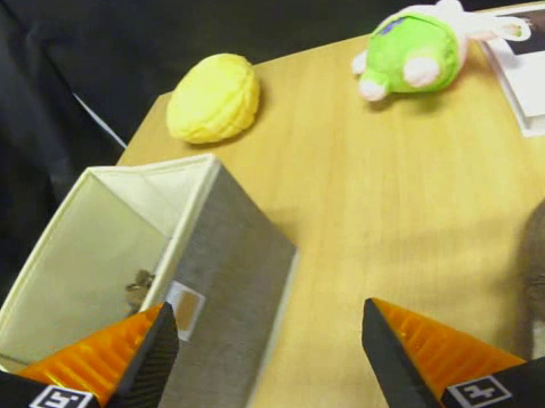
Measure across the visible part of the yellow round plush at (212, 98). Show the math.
Physical size ≈ 14.0 cm
Endpoints: (170, 98), (259, 98)
Size in the image = 259 − 170 = 89 px
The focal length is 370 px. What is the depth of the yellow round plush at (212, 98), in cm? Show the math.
Distance from the camera = focal length × physical size ÷ size in the image = 370 × 14.0 ÷ 89 = 58.2 cm
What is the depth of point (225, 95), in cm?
54.0
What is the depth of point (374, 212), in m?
0.38
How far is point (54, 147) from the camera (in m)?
0.88
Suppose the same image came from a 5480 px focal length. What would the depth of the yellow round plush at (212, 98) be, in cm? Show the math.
Distance from the camera = focal length × physical size ÷ size in the image = 5480 × 14.0 ÷ 89 = 862.0 cm
